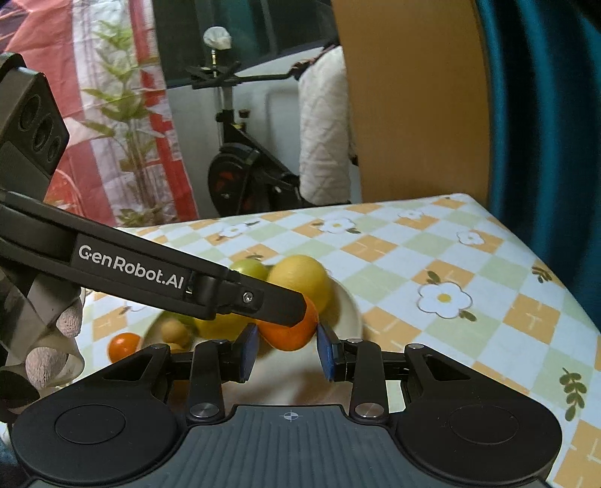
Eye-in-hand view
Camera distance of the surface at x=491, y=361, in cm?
16.8 centimeters
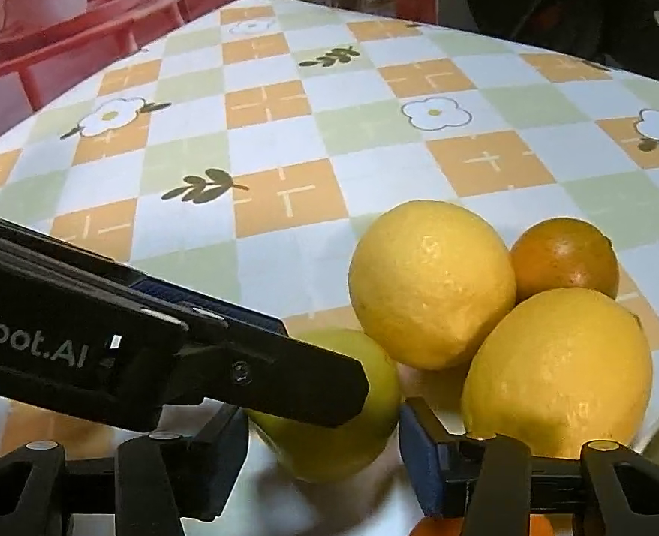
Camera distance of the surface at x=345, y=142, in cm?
32.2 centimeters
